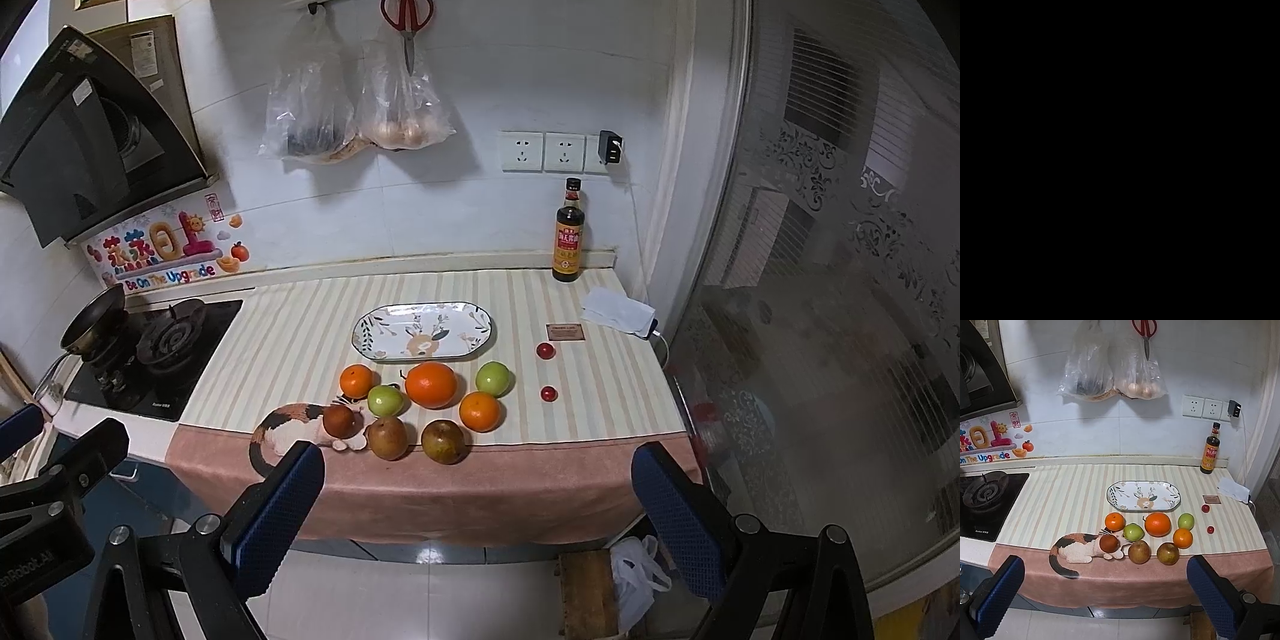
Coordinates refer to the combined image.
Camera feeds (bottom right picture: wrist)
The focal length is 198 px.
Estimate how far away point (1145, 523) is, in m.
0.600
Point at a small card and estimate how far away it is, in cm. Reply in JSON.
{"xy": [1211, 500], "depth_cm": 71.3}
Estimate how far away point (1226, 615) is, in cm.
6.3
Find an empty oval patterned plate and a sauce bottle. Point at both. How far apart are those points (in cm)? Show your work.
Empty oval patterned plate: pixel (1144, 496), depth ≈ 73.7 cm
Sauce bottle: pixel (1210, 452), depth ≈ 75.7 cm
Gap across the image ≈ 36.5 cm
Depth gap = 75.7 - 73.7 = 2.0 cm
Straight-line distance = sqrt(gap across the image^2 + depth gap^2) = sqrt(36.5^2 + 2.0^2) = 36.6 cm
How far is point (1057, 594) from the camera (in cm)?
60.7
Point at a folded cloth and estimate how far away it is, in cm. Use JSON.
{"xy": [1232, 488], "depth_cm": 72.3}
